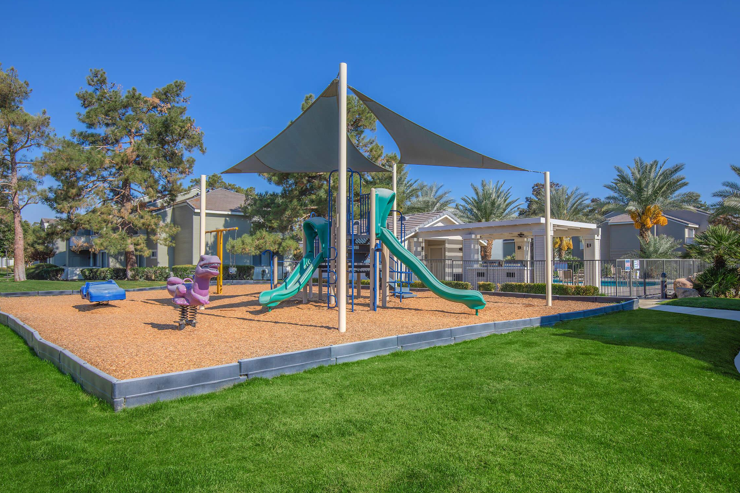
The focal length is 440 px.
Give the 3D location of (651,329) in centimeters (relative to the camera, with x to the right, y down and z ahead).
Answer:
(577, 171, 903)

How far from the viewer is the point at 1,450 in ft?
12.0

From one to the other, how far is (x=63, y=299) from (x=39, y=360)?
1052 centimetres

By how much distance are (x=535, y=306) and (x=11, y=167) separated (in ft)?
103

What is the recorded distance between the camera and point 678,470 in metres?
3.23

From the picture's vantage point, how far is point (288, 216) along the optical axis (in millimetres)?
27266

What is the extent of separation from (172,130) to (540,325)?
27.4m

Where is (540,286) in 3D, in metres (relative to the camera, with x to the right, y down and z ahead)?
(6.96, 1.65, 18.01)

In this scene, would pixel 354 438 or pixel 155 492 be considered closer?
pixel 155 492

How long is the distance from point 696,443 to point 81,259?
47056 mm

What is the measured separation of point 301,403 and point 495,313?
26.9ft

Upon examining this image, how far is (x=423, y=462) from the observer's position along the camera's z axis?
3.37 metres

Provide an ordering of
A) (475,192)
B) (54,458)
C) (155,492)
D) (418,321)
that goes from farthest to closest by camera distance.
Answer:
(475,192)
(418,321)
(54,458)
(155,492)

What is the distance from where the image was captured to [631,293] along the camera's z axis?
18.4m

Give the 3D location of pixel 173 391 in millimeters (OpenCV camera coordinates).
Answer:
(-2155, 1593, 4877)

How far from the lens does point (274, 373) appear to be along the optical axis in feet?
18.8

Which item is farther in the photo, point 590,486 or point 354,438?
point 354,438

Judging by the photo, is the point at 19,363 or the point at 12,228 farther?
the point at 12,228

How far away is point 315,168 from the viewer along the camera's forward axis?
14.6 metres

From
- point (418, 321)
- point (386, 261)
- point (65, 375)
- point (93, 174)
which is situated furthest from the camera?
point (93, 174)

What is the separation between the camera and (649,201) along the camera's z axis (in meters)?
28.5

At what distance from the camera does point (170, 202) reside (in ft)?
101

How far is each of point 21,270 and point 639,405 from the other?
1337 inches
